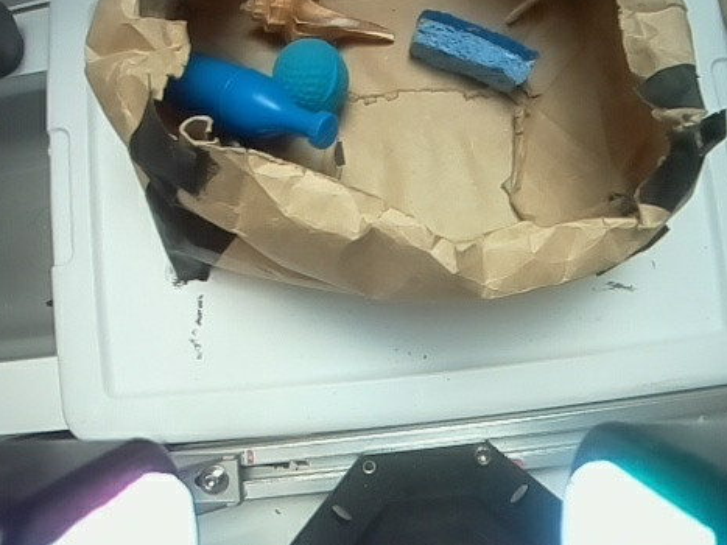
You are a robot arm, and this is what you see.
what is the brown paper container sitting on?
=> a white plastic lid or tray
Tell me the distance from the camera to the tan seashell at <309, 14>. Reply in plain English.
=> Close to 295 millimeters.
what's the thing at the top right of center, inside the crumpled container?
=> it's a blue sponge.
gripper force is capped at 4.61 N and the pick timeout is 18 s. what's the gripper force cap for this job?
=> 4.61 N
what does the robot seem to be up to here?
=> probably picking items from a container
